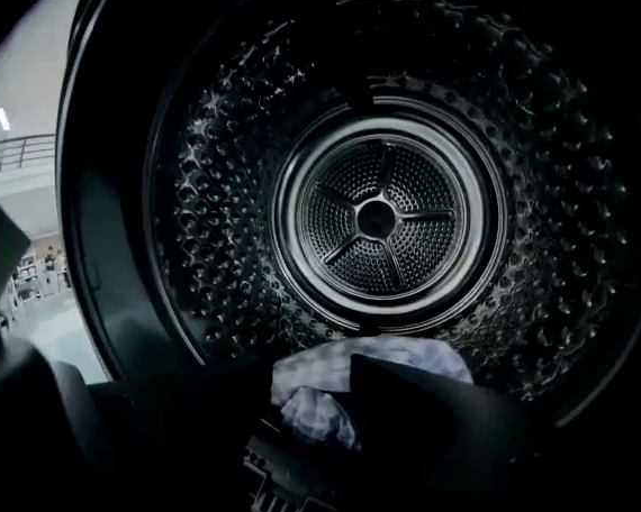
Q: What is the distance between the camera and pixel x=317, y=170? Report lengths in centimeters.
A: 44.1 cm
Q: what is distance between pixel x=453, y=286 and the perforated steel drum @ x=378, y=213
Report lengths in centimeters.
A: 27.5 cm
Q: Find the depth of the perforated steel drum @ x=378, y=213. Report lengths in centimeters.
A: 44.4 cm
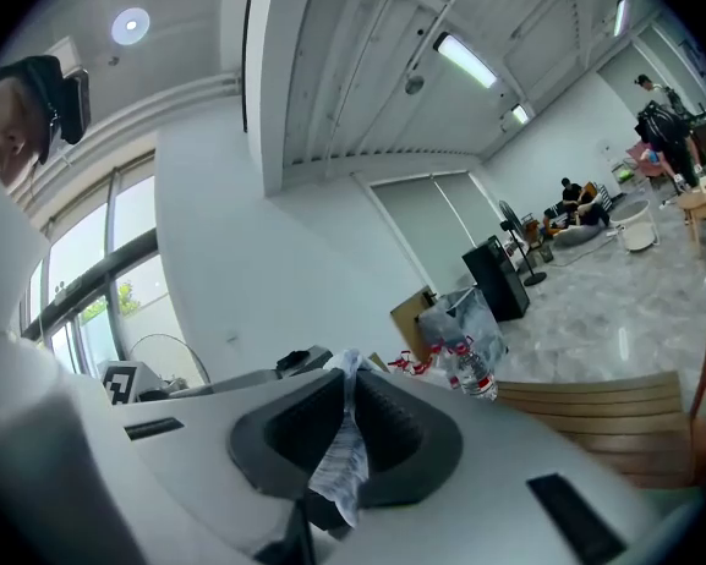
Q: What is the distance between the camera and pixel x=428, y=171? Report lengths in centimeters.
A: 294.3 cm
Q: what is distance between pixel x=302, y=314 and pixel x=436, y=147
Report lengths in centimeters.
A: 361.1 cm
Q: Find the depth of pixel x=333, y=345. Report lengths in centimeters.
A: 155.0 cm
